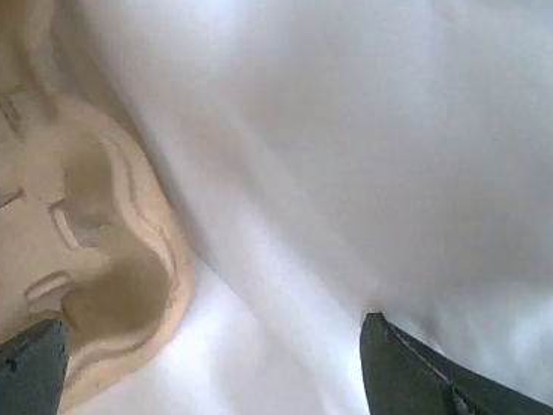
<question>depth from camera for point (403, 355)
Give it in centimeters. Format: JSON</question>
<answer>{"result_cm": 11.9}</answer>
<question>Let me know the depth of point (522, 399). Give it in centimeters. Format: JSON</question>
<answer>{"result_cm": 9.6}</answer>
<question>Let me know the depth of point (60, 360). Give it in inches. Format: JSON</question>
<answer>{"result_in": 5.4}</answer>
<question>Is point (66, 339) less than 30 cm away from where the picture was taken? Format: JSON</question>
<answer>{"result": true}</answer>
